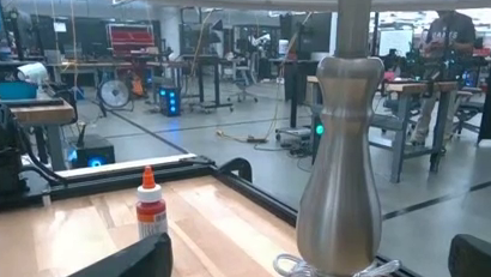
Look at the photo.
Determine whether the red bottle is within 60 cm of the end-effector fingertips. (yes/no) yes
